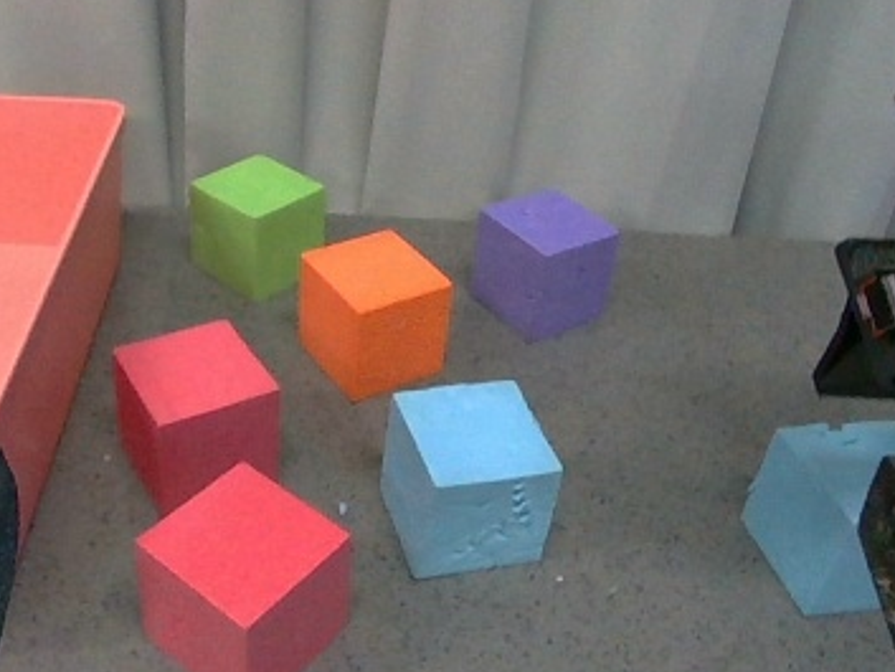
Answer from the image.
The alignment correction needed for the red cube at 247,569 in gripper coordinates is 44 millimeters left and 206 millimeters down.
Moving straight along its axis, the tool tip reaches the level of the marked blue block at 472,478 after 250 millimeters.
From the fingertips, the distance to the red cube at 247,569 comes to 288 millimeters.
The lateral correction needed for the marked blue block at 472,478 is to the right.
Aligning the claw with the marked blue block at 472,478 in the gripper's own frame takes 46 millimeters right and 207 millimeters down.
